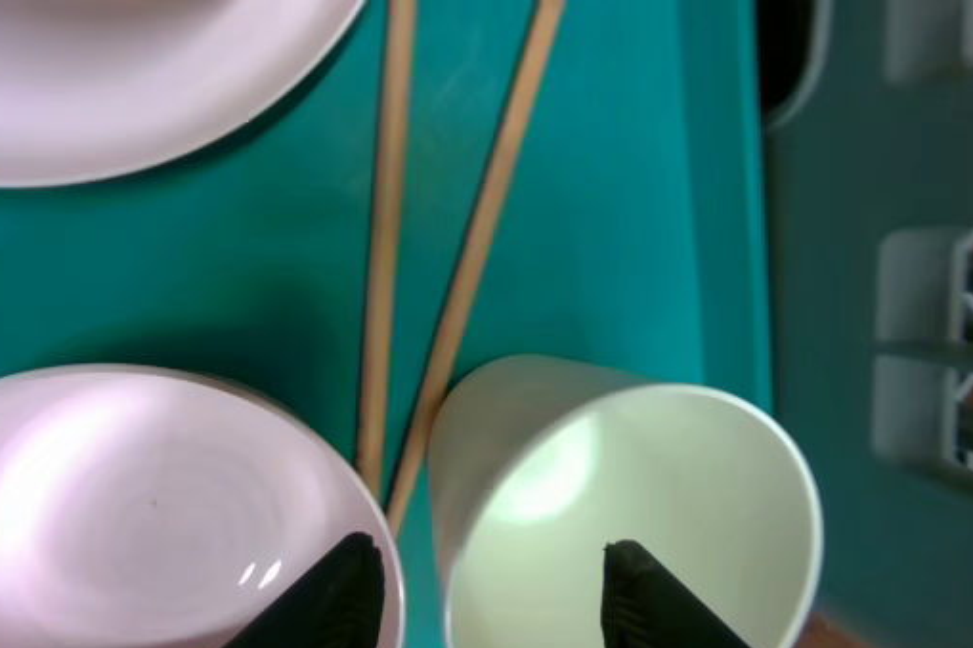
> State whether the white bowl seen at x=117, y=499 appears to the left or right of the gripper in the photo.
Left
> Work out the camera-relative left/right, up/down and forward/back move that takes the plate seen at x=48, y=92 to the spot where the white bowl seen at x=117, y=499 is. Measure in inches.
Right by 0 inches, down by 4 inches and forward by 1 inch
